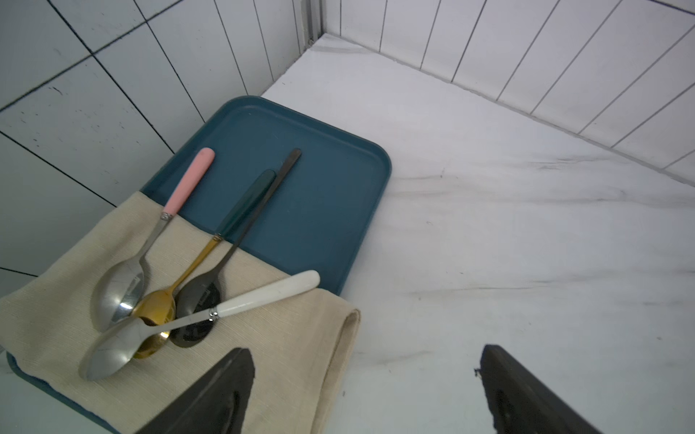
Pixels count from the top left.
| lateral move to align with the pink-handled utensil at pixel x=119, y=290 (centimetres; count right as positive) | -20.1 |
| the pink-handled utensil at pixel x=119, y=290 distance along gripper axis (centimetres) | 9.6 |
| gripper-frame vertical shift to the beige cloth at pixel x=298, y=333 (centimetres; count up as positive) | -9.3 |
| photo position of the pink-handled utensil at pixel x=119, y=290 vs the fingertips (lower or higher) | higher |
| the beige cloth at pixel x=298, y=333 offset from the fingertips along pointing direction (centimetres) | 8.4 |
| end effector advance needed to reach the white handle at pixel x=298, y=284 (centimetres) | 11.2 |
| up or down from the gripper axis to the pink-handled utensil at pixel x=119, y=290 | down |
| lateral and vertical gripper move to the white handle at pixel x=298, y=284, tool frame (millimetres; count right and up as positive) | (-54, -65) |
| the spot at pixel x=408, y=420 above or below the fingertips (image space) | below |
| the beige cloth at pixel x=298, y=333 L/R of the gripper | left |
